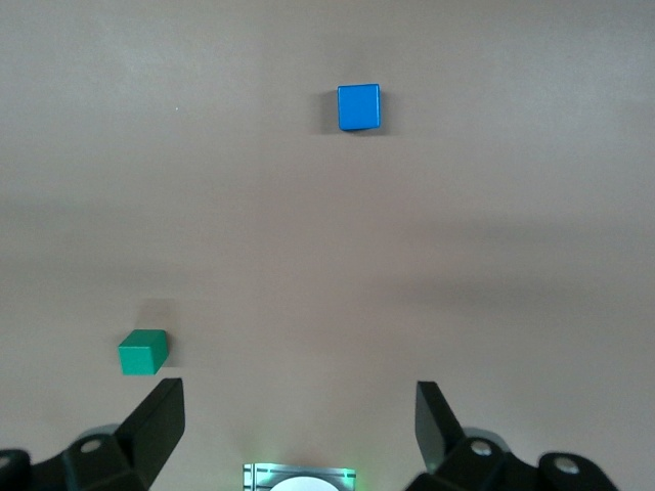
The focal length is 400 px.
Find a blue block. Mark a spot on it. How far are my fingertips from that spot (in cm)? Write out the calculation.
Where the fingertips would meet: at (303, 391), depth ≈ 16.4 cm
Blue block: at (358, 99), depth ≈ 46.5 cm
Forward = object depth − fingertip depth = 46.5 − 16.4 = 30.1 cm
Right of the fingertips ≈ 4.4 cm
Down from the fingertips ≈ -23.3 cm
Total distance = √(forward² + right² + down²) = √(30.1² + 4.4² + (-23.3)²) = 38.3 cm
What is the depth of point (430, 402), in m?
0.131
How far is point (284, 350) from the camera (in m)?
0.619
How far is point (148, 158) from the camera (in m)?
0.534
